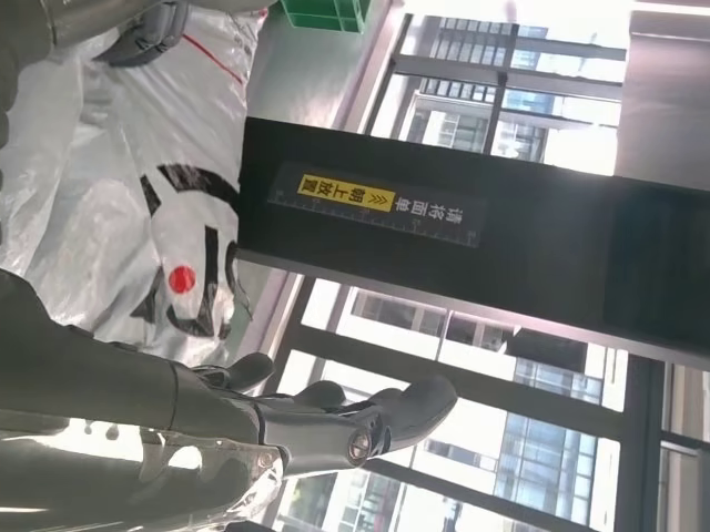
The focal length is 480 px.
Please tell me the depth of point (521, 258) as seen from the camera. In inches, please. 15.7 inches
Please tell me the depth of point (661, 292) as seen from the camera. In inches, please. 14.8 inches
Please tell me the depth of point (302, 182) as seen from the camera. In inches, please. 17.9 inches
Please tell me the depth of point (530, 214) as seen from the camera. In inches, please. 16.1 inches
